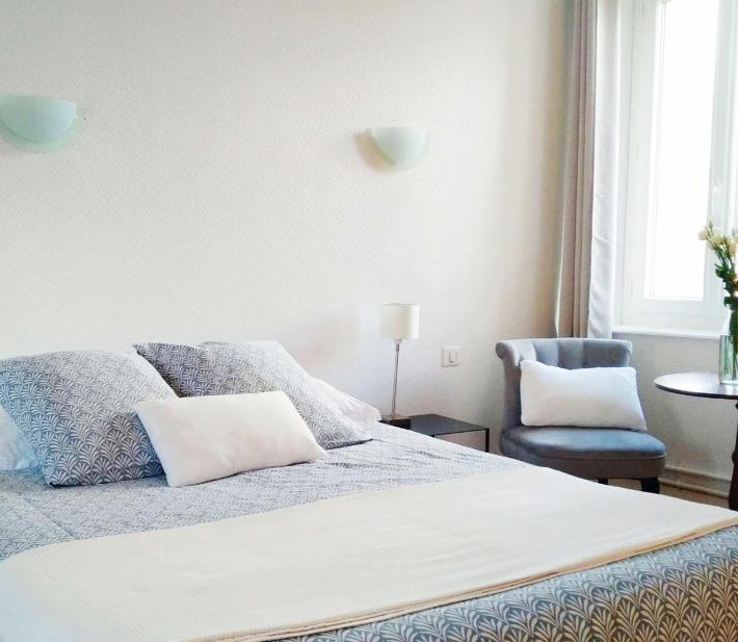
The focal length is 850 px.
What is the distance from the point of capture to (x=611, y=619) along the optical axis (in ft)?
4.89

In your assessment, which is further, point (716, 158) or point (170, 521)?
point (716, 158)

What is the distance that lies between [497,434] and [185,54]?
224 centimetres

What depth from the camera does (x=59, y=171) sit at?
2.86 meters

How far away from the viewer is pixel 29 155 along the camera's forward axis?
2804 mm

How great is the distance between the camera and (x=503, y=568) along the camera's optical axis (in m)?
1.59

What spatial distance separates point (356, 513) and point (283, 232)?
1666 mm

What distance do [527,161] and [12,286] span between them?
7.90 ft

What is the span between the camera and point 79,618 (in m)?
1.36

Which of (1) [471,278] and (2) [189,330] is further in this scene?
(1) [471,278]

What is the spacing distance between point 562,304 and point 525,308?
0.18m

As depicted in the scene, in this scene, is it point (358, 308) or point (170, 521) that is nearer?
point (170, 521)

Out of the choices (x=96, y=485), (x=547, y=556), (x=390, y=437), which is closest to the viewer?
(x=547, y=556)

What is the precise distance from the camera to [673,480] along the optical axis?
3.93 m

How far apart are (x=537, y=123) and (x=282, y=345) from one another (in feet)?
5.69

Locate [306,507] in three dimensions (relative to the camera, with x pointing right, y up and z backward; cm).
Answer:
(-15, -44, -199)

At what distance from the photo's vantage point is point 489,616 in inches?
55.0

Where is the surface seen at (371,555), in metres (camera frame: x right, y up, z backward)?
(0.01, -0.46, -1.65)

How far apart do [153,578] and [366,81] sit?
2523 millimetres

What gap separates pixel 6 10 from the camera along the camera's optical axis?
2.74 meters

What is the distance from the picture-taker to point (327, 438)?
8.77 feet

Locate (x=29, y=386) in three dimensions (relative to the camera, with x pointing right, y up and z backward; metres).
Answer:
(-0.96, -0.18, -2.37)

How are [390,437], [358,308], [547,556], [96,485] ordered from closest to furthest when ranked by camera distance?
[547,556]
[96,485]
[390,437]
[358,308]
